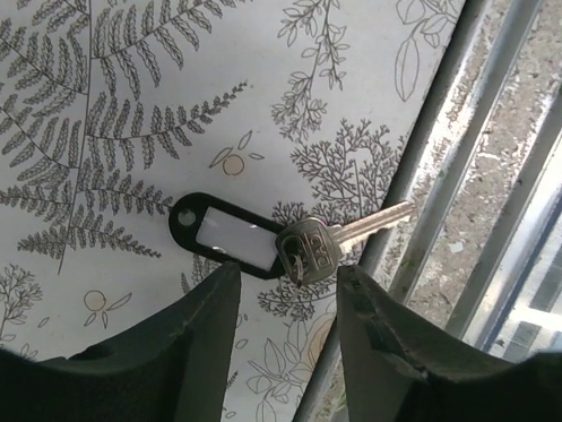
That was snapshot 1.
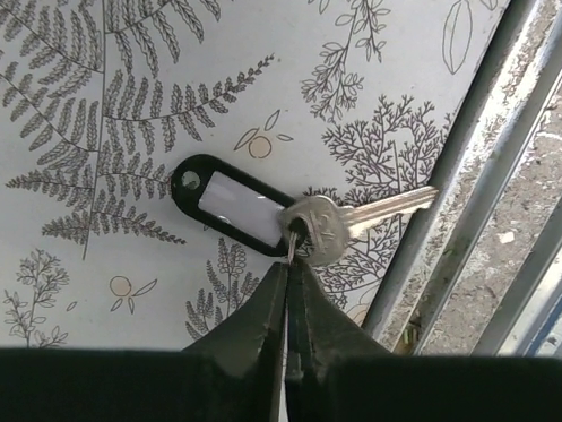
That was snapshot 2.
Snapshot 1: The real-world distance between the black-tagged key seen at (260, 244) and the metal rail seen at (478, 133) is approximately 89 mm.
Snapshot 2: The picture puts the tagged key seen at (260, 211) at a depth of 149 mm.
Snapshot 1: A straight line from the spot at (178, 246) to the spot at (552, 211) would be 144 mm long.
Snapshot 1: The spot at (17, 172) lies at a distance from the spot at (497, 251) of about 179 mm.
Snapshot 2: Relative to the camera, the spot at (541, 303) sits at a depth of 159 mm.
